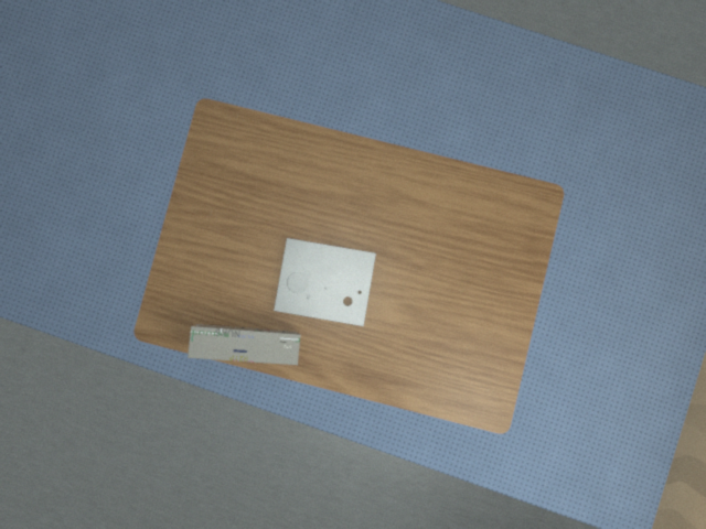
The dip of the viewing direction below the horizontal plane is 87°.
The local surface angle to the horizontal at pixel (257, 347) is 11°.
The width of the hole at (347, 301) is 17 mm.
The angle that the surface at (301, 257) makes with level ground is 0°.
